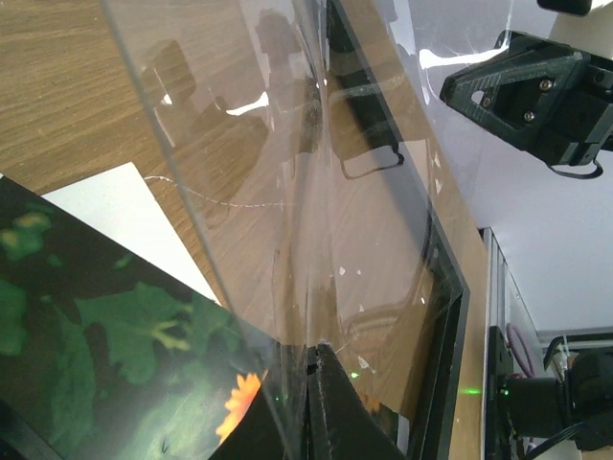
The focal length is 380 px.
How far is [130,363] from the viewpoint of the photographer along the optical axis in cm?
13.3

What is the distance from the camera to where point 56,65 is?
139 mm

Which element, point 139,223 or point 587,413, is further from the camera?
point 587,413

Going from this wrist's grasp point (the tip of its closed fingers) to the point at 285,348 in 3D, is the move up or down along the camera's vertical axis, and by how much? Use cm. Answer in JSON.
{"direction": "down", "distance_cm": 2.3}

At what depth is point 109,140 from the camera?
0.148 meters

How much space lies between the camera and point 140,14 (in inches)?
6.88

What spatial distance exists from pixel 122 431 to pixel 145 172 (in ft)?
0.321

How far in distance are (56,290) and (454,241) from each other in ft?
1.453

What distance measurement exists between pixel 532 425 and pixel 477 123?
33.9 cm

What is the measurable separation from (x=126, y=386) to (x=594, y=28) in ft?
1.071

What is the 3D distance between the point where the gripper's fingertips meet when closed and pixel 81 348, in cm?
7.9

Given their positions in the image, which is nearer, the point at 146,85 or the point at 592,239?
the point at 146,85

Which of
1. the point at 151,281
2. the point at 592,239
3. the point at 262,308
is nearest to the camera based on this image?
the point at 151,281

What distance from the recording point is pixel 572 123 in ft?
0.812

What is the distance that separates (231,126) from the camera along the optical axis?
0.204 m

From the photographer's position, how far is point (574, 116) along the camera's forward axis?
0.246 meters

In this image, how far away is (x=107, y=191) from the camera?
0.142m

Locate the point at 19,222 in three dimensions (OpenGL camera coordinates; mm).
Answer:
(-90, 4, -117)

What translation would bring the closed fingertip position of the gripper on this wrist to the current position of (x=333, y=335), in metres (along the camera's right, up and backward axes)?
(0.017, -0.027, -0.132)

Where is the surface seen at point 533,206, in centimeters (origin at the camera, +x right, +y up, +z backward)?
(36.8, 4.4, -60.1)

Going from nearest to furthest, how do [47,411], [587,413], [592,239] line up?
1. [47,411]
2. [587,413]
3. [592,239]

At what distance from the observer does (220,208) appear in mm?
185

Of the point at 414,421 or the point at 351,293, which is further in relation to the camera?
the point at 414,421

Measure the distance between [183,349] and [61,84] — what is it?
4.35 inches

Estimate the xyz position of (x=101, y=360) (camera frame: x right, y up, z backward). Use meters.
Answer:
(-0.069, -0.043, -0.125)

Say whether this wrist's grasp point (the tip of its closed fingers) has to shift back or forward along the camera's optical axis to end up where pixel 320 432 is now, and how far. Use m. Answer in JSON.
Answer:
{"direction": "back", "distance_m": 0.037}

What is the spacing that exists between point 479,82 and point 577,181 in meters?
0.436
